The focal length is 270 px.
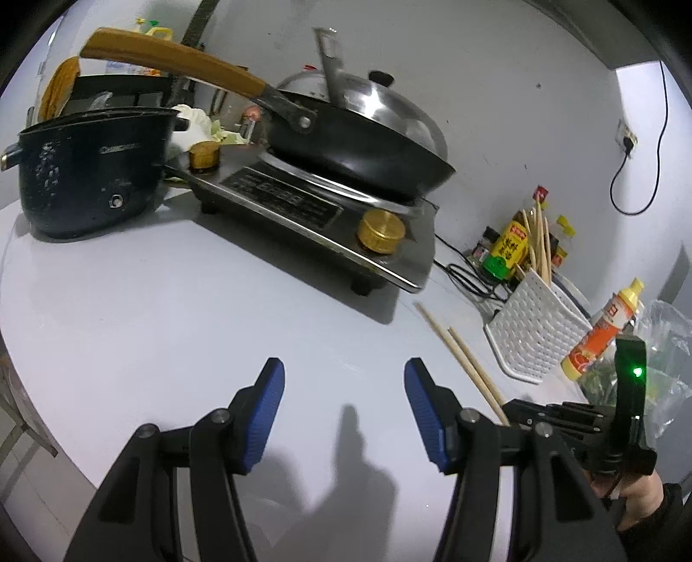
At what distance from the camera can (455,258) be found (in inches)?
22.82

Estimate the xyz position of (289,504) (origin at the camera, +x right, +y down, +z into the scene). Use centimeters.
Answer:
(-2.8, 11.3, 10.9)

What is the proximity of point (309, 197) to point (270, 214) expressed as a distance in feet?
0.161

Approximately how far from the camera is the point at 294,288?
26.0 centimetres

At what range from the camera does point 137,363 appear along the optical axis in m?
0.131

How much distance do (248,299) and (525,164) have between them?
69.5 cm

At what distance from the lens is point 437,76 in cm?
45.2

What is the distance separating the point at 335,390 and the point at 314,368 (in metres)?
0.024

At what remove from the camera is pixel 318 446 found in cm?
14.5

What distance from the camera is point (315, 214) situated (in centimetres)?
24.4

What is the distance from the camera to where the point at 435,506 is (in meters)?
0.129

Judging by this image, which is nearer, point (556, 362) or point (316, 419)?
point (316, 419)

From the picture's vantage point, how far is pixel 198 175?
0.791 ft

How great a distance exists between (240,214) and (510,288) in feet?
2.094

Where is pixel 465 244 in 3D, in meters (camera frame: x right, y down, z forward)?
(0.325, -0.135, 0.644)

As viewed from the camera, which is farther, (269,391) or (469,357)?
(469,357)

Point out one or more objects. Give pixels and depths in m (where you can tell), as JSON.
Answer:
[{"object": "dark electric pot", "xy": [91, 173]}, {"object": "gas stove", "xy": [312, 208], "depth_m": 0.249}, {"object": "black wok", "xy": [359, 147], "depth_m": 0.249}, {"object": "orange squeeze bottle", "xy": [601, 333]}, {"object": "white woven basket", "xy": [532, 333], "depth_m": 0.258}, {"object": "plastic bag", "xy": [666, 346]}]

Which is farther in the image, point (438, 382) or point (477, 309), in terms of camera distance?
point (477, 309)
